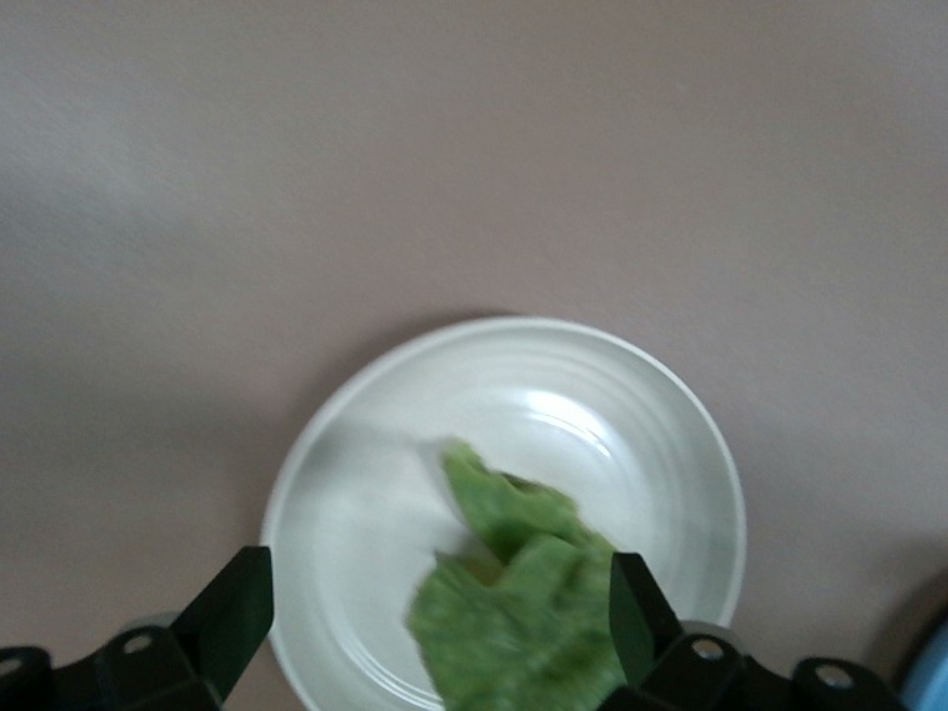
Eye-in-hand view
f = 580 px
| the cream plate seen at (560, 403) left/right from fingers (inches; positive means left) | -2 |
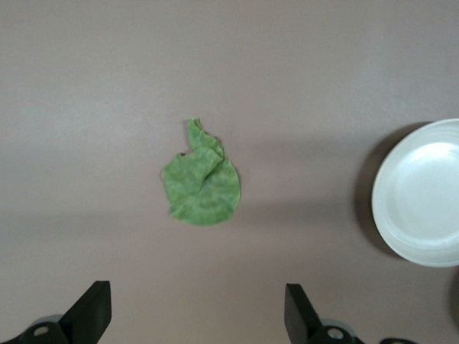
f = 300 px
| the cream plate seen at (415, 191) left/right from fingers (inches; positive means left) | -11 |
